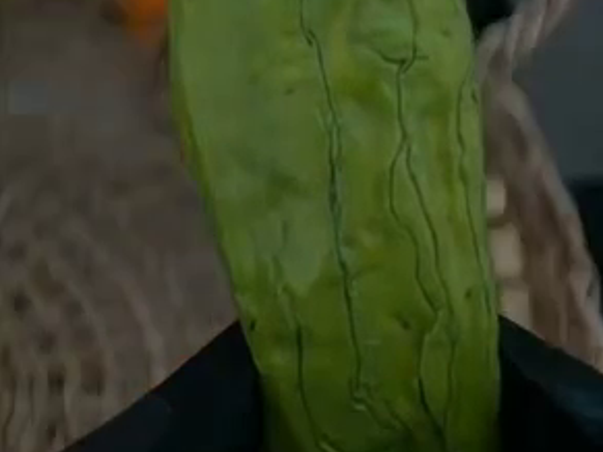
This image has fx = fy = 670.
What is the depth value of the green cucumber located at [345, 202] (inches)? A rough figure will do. Roughly 3 in.
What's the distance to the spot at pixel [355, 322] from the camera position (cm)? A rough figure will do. Around 8 cm.
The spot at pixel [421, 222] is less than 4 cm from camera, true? no
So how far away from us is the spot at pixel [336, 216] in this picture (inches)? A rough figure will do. It's about 3 in away.
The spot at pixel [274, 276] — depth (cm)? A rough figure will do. Approximately 9 cm.
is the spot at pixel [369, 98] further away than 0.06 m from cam yes
